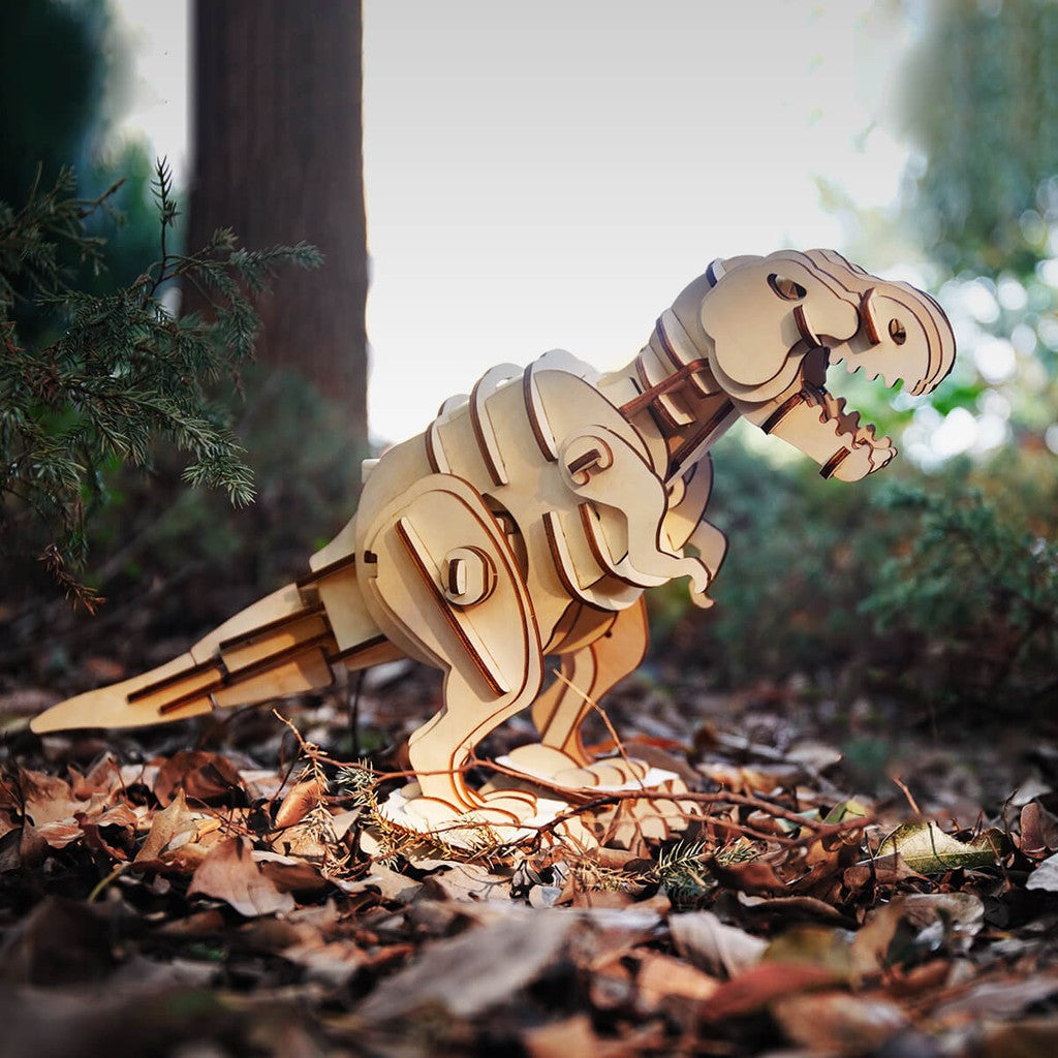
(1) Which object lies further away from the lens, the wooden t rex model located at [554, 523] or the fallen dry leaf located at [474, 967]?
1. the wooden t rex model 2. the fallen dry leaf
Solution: 1. the wooden t rex model
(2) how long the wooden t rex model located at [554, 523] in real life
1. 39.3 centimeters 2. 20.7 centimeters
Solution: 1. 39.3 centimeters
